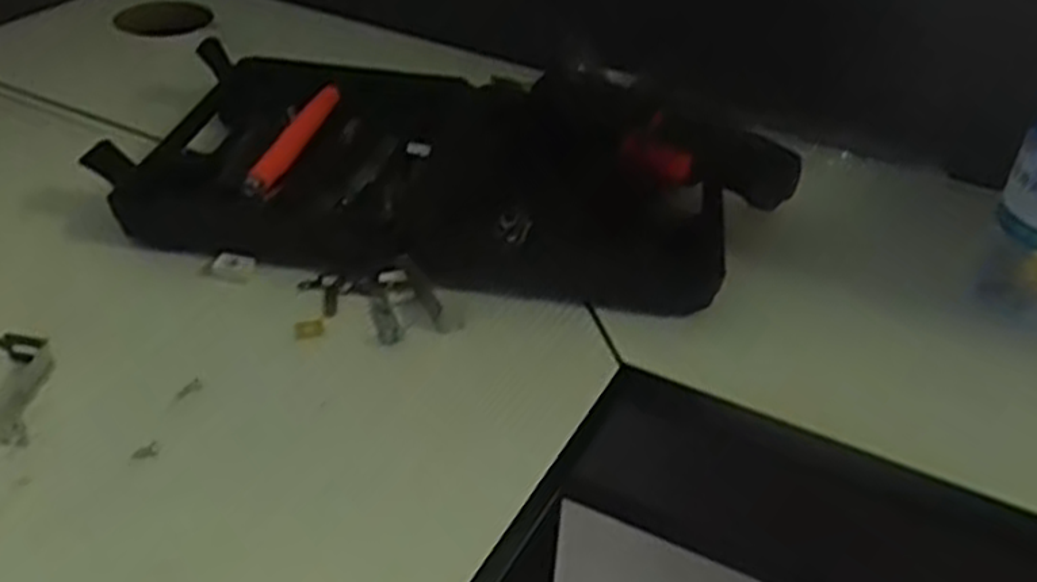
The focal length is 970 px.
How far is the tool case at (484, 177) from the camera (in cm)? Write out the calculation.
Opposite edges: (92, 147), (773, 207)
Real size ≈ 41.9 cm
Size in pixels = √((773 - 92)² + (207 - 147)²) = 684 px
Depth = focal length × real size / size in pixels = 970 × 41.9 / 684 = 59.4 cm
